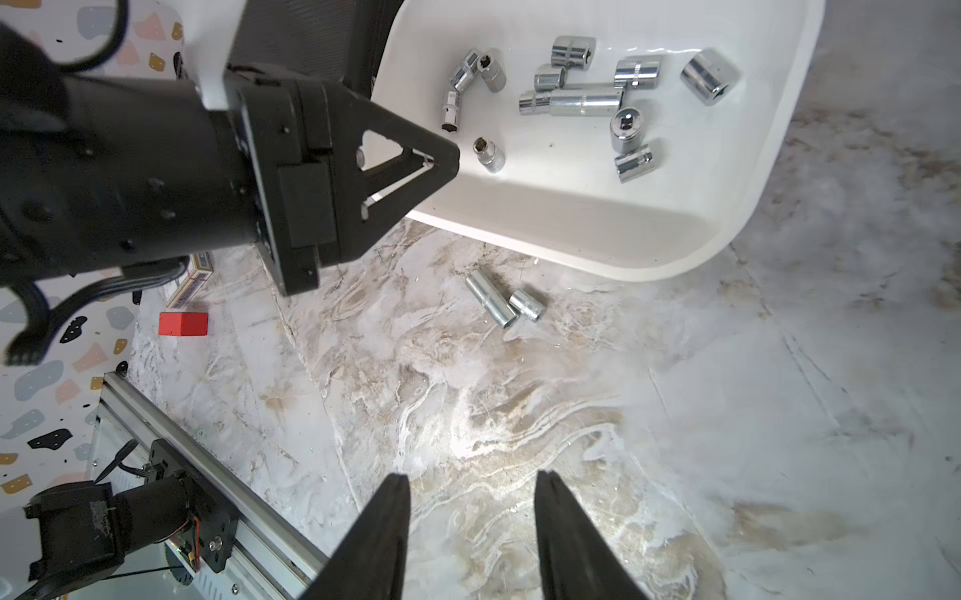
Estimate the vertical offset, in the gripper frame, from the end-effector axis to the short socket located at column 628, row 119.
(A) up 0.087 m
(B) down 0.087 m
(A) up 0.087 m
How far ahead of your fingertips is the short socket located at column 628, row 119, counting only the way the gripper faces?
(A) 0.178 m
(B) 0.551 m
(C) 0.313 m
(A) 0.178 m
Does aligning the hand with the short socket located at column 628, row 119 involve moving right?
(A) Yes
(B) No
(A) Yes
